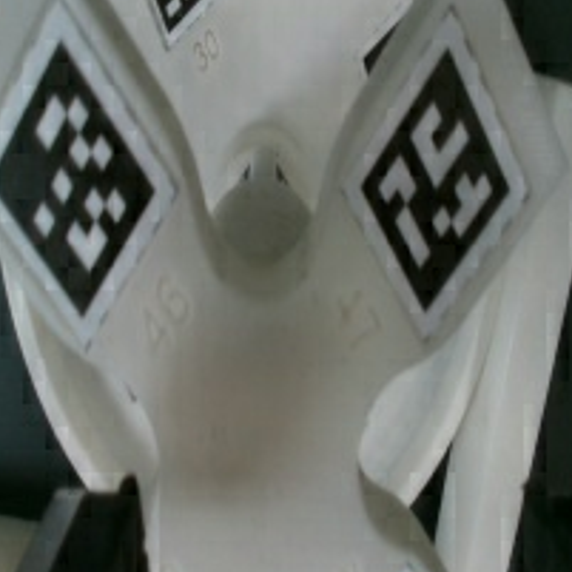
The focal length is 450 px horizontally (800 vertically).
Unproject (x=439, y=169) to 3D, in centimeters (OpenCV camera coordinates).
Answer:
(2.8, -1.2, 8.1)

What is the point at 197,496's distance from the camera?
9.2 cm

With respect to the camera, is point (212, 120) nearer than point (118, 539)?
No

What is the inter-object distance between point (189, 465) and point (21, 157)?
43mm

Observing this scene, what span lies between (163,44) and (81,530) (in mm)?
130

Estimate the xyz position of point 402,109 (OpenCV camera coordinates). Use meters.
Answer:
(0.021, -0.018, 0.079)

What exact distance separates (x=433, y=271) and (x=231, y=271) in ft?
0.127

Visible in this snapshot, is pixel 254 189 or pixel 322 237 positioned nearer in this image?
pixel 322 237

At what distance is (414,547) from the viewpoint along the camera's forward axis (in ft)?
0.329

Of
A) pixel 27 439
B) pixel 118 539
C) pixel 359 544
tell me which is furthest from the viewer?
pixel 27 439

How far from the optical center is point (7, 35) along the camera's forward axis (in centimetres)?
7.4

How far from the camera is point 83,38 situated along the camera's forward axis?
2.92 inches

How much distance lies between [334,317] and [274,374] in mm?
13

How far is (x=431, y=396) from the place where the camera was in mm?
210

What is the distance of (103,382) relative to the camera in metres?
0.203

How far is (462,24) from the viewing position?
76 mm

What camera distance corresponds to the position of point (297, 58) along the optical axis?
0.589 feet

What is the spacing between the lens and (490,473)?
196 mm

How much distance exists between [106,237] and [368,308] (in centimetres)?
4.8

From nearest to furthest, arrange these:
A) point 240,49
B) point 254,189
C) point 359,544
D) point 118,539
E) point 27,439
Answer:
point 118,539
point 359,544
point 254,189
point 240,49
point 27,439

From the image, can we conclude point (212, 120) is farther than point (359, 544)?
Yes

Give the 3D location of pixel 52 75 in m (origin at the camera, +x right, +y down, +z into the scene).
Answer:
(-0.038, -0.019, 0.075)

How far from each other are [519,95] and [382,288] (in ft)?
0.101
